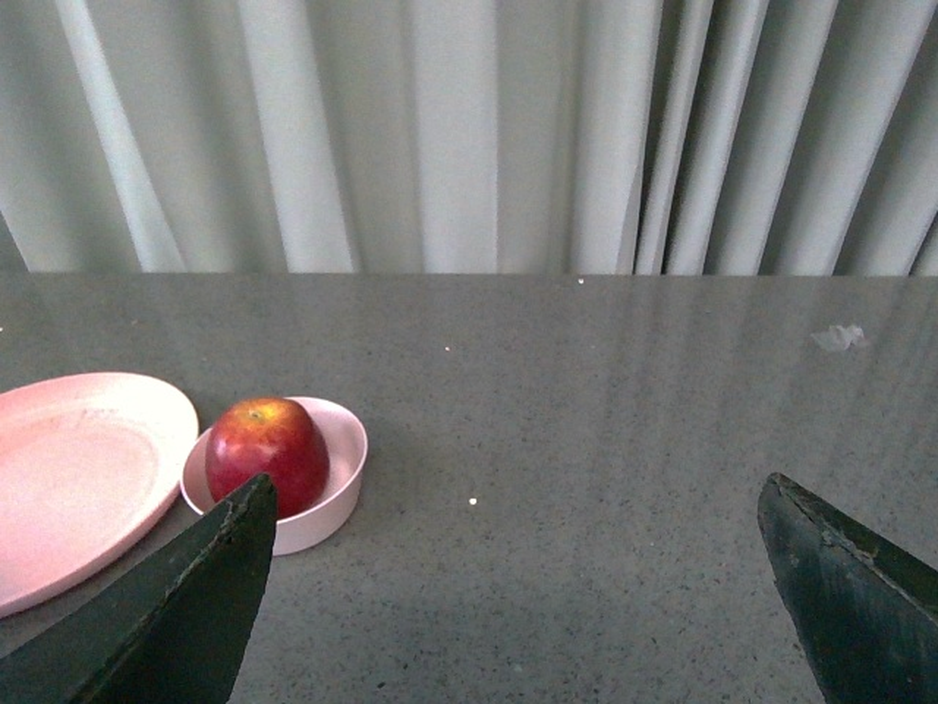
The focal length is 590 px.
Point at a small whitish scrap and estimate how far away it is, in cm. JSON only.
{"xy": [839, 338], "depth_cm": 59.3}
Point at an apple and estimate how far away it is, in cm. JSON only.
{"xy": [266, 436], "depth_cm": 35.4}
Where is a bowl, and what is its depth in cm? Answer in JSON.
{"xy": [301, 531], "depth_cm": 35.3}
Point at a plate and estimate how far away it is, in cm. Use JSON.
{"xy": [95, 446], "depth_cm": 44.7}
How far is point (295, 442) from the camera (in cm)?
36.1
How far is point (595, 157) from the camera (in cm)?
63.4
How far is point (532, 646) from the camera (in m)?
0.317
